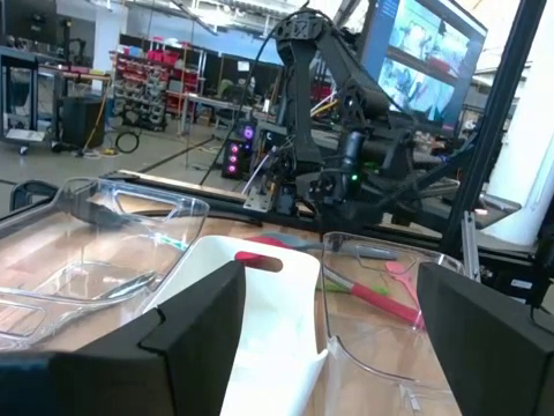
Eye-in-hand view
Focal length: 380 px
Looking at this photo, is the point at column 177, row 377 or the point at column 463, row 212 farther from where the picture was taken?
the point at column 463, row 212
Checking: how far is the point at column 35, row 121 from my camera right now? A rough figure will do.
3239 millimetres
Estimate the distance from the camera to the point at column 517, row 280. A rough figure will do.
933 millimetres
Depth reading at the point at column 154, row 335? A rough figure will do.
64 millimetres
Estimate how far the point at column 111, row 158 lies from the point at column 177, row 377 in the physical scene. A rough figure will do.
3365 millimetres
